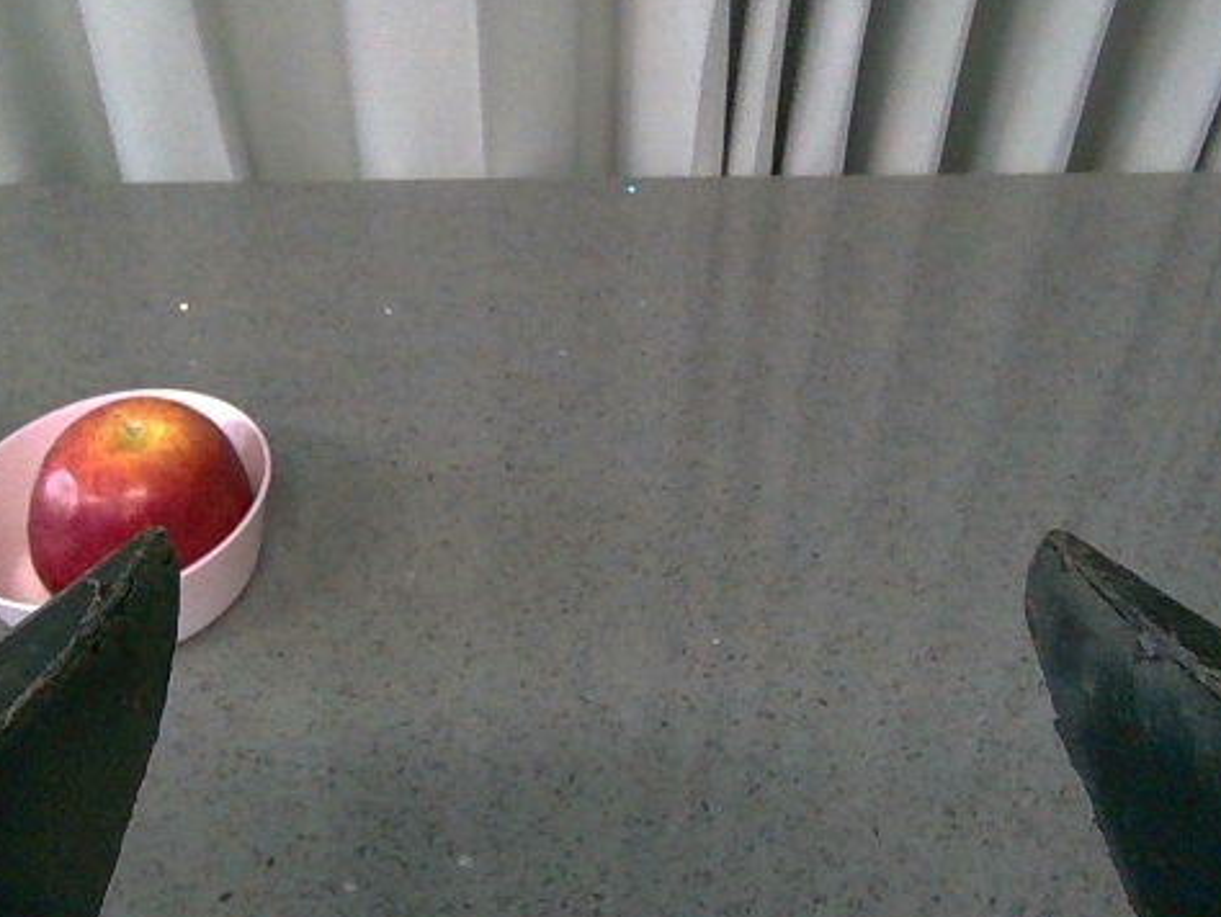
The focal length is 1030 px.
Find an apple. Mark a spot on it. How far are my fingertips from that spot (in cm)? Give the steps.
Where the fingertips would meet: at (599, 559), depth ≈ 10.0 cm
Apple: at (137, 464), depth ≈ 36.2 cm
Ahead = object depth - fingertip depth = 36.2 - 10.0 = 26.2 cm
Right of the fingertips ≈ -14.3 cm
Down from the fingertips ≈ 2.5 cm
Distance = √(ahead² + right² + down²) = √(26.2² + (-14.3)² + 2.5²) = 30.0 cm
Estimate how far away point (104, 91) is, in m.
0.694
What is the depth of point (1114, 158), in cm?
73.7
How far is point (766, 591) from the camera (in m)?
0.406
